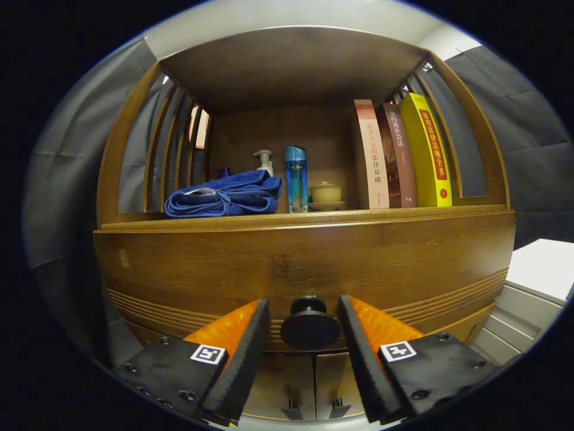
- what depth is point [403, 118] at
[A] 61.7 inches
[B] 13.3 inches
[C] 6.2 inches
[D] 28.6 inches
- [B] 13.3 inches
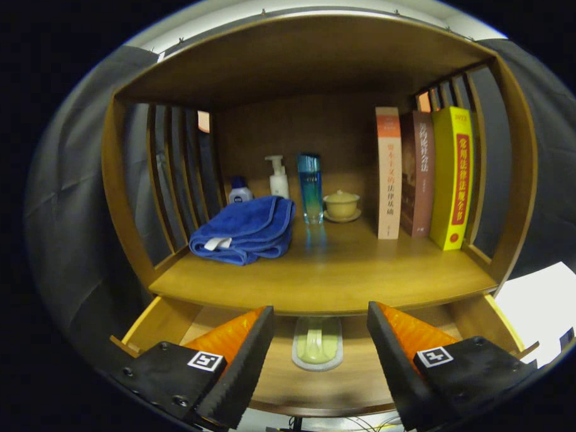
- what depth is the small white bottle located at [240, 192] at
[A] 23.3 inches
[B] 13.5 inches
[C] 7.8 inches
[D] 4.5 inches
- [A] 23.3 inches
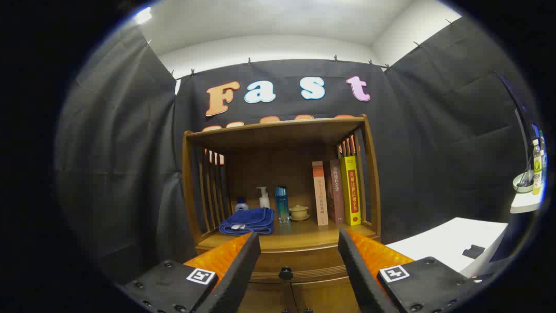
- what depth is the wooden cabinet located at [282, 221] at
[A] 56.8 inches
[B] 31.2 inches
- [B] 31.2 inches
